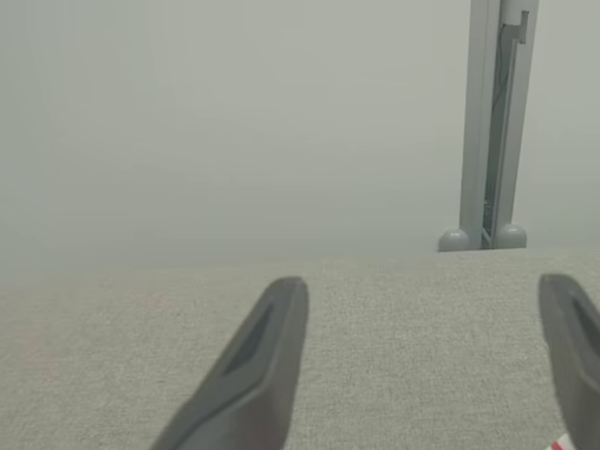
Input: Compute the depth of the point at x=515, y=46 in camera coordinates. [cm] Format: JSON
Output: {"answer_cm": 62.1}
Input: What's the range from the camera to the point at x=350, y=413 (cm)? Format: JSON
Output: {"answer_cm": 28.2}
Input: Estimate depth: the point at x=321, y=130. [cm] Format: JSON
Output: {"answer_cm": 68.1}
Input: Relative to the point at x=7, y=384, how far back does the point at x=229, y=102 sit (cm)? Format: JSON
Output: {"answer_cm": 33.1}
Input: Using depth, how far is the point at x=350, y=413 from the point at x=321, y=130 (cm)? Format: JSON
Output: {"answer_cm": 44.7}
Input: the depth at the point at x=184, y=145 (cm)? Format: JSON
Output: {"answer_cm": 71.0}
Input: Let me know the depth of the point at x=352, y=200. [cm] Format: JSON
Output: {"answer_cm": 71.6}
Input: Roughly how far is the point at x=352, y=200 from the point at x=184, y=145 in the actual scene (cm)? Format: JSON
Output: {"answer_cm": 20.0}
